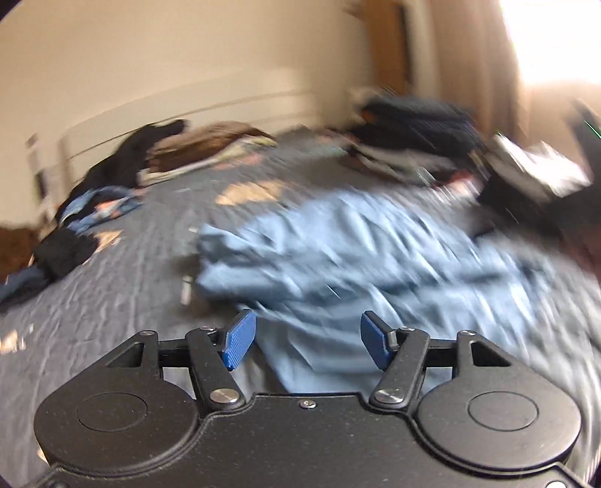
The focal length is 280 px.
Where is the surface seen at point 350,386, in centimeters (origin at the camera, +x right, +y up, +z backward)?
(3.7, -12.0, -22.2)

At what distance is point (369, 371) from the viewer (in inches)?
9.09

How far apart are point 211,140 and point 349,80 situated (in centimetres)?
120.8

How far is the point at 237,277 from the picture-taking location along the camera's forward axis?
0.348 metres

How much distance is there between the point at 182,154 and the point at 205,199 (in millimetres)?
578

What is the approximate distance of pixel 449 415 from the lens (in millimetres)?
49

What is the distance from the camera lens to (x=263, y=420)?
0.053 meters

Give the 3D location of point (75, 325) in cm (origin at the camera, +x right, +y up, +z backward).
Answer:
(-38.7, -12.9, -33.7)

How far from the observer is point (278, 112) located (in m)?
1.683

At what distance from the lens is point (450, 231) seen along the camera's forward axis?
43.4cm

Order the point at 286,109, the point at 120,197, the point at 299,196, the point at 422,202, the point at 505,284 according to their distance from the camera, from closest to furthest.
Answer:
the point at 505,284 < the point at 422,202 < the point at 299,196 < the point at 120,197 < the point at 286,109

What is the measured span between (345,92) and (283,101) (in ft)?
1.667

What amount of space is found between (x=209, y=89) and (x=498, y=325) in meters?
1.809

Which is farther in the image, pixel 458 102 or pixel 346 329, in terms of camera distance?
pixel 458 102

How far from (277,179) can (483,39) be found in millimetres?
1272

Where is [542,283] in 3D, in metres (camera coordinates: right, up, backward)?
(0.323, -0.048, -0.283)

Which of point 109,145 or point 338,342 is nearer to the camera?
point 338,342

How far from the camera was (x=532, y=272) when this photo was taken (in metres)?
0.307

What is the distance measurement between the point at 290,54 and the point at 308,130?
1.930ft

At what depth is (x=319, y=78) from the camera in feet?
5.685

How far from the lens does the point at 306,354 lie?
0.261 metres

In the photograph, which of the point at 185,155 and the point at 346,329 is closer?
the point at 346,329

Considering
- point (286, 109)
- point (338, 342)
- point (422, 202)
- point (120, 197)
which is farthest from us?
point (286, 109)
